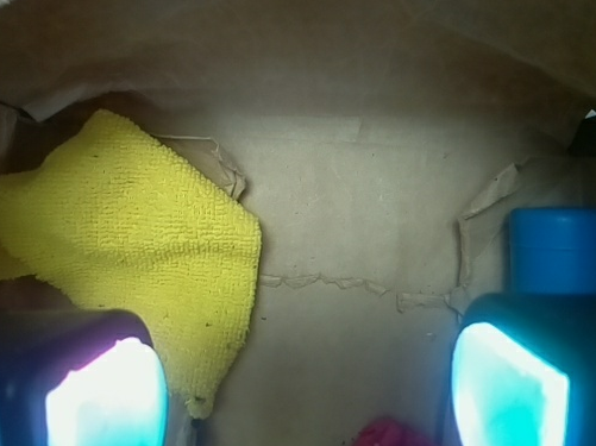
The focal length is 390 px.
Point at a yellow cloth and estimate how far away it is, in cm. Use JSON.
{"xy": [130, 233], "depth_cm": 12.9}
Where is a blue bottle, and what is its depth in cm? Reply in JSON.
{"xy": [556, 250], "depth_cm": 11.8}
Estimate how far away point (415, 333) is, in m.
0.14
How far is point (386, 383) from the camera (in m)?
0.14
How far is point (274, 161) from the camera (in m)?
0.15
